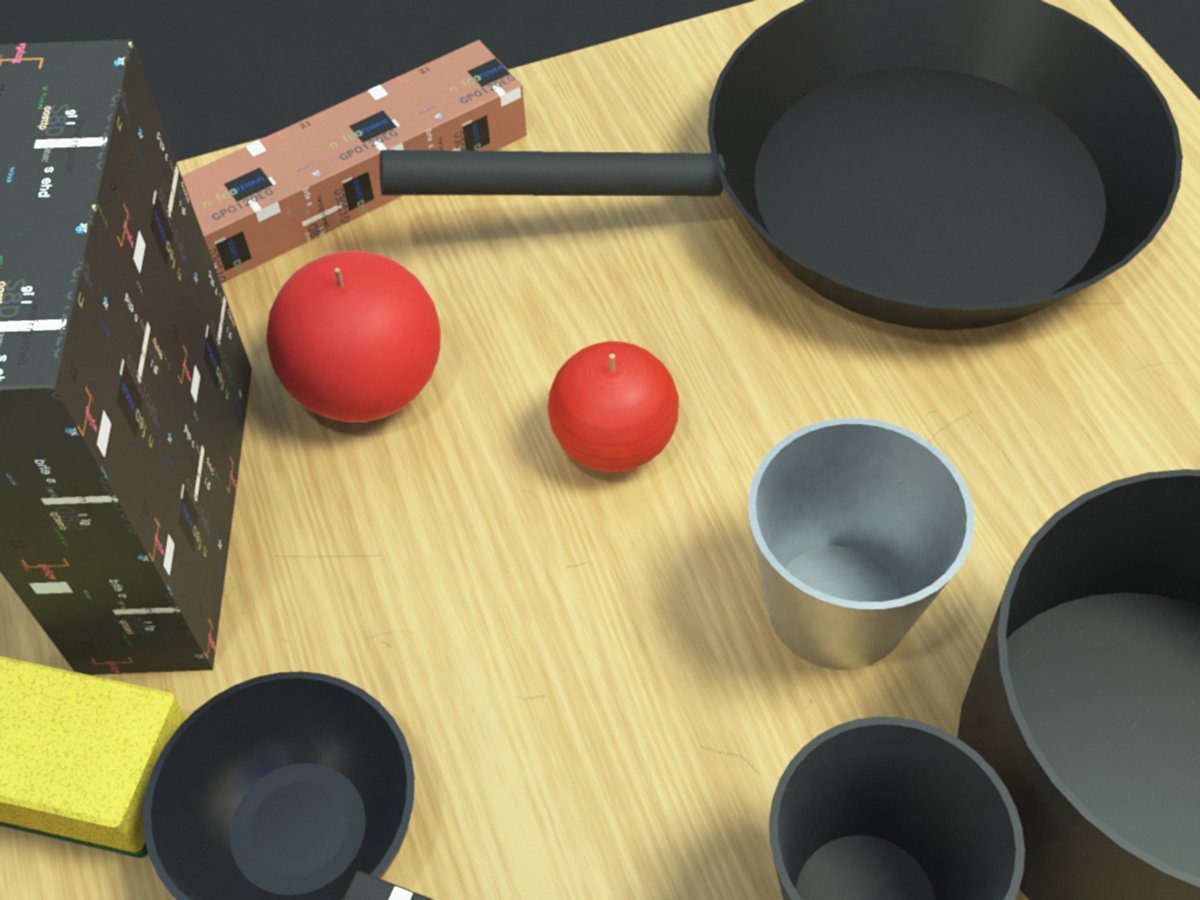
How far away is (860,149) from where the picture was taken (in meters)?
0.795

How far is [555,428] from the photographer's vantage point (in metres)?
0.661

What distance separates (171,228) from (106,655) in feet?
0.599

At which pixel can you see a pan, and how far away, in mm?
[901,156], 791 mm

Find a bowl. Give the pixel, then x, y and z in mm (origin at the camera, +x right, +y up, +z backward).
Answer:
(279, 792), at (-132, -141, -596)

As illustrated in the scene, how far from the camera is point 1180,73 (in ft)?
5.595

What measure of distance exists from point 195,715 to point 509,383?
22.8 cm

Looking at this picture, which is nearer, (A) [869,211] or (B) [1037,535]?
(B) [1037,535]

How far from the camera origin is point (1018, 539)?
66.0cm

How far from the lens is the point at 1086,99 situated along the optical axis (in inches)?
31.16

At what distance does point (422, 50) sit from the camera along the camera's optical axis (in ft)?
5.764

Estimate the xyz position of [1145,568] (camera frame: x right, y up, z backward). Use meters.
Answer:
(0.234, -0.051, -0.622)

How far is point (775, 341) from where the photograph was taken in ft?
2.385

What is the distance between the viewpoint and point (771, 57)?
0.798 meters

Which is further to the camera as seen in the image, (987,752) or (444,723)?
(444,723)

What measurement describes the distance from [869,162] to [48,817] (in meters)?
0.520

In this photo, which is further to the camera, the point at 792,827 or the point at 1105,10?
the point at 1105,10

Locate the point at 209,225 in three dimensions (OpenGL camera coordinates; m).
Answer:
(-0.196, 0.113, -0.728)

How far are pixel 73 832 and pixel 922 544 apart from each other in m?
0.366
